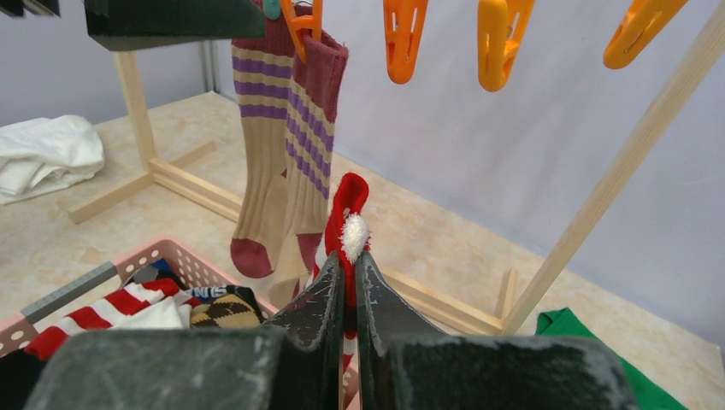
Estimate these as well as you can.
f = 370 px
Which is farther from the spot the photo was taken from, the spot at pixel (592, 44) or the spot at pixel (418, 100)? the spot at pixel (418, 100)
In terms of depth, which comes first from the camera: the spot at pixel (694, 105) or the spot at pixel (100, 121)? the spot at pixel (694, 105)
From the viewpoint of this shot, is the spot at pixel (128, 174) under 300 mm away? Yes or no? no
